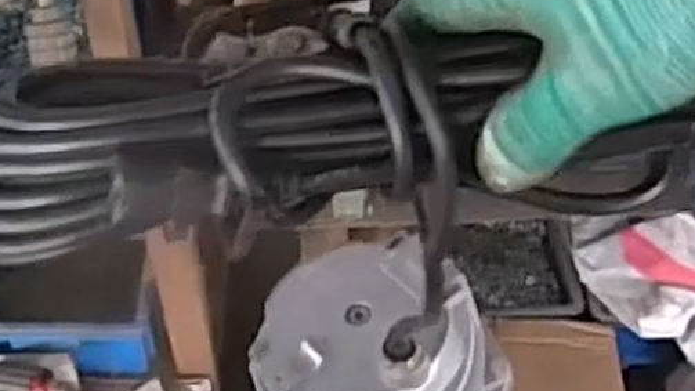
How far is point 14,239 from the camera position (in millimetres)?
370

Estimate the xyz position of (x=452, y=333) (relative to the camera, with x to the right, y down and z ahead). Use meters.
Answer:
(0.055, 0.073, 0.562)

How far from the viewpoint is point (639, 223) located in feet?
4.64

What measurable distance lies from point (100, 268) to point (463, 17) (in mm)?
1333

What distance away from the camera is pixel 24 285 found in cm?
159.3

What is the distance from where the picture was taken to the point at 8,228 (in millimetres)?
367

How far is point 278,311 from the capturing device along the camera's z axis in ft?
1.91

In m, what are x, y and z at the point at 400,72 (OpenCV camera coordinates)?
(0.017, -0.041, 0.364)

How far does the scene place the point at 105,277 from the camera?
1.63 m

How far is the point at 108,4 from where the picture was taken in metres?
1.05

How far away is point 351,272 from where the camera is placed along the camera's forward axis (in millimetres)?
585

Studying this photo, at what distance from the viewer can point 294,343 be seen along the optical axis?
56.7 centimetres

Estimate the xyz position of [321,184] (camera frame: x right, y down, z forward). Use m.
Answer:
(-0.010, -0.004, 0.370)
